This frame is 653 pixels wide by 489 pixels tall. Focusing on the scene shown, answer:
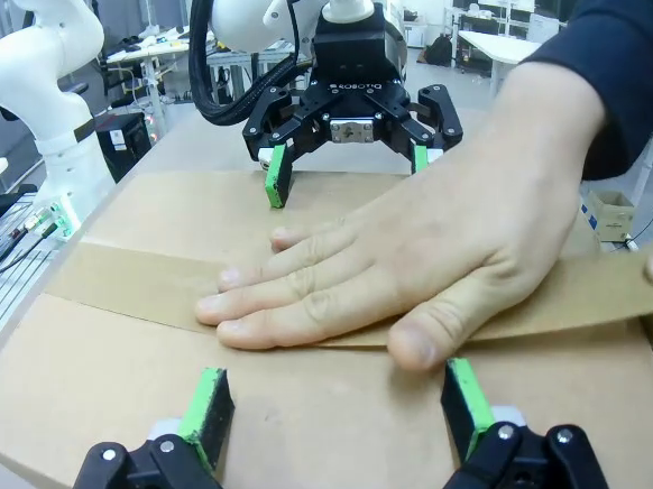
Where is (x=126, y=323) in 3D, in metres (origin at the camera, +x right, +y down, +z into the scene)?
(-0.104, 0.040, 0.190)

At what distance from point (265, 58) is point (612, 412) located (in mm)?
1972

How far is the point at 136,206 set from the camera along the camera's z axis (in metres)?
0.272

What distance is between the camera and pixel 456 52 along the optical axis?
4.067 m

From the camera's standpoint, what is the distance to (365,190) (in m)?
0.275

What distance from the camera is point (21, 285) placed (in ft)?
1.805

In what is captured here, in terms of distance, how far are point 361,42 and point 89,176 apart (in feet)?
1.835

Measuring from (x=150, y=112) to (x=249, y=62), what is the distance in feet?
2.155

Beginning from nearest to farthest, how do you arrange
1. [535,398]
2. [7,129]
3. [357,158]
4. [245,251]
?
[535,398]
[245,251]
[357,158]
[7,129]

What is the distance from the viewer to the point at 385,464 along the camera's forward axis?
0.431 feet

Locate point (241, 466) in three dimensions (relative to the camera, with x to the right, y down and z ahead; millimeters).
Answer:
(-31, 82, 133)

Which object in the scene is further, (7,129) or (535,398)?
(7,129)

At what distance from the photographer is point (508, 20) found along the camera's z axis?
350.3cm

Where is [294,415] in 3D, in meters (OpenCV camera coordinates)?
(-0.012, 0.067, 0.150)

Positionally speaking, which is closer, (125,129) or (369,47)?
(369,47)

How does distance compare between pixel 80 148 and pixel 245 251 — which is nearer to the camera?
pixel 245 251

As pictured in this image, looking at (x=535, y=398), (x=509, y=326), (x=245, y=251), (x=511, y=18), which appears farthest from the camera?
(x=511, y=18)

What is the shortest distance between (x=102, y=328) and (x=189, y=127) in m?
0.575

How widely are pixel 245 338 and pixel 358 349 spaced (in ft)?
0.166

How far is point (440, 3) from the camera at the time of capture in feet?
14.159

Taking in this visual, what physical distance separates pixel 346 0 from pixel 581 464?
0.292m

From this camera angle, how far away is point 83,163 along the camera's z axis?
0.594m

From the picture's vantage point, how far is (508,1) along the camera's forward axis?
3.483m
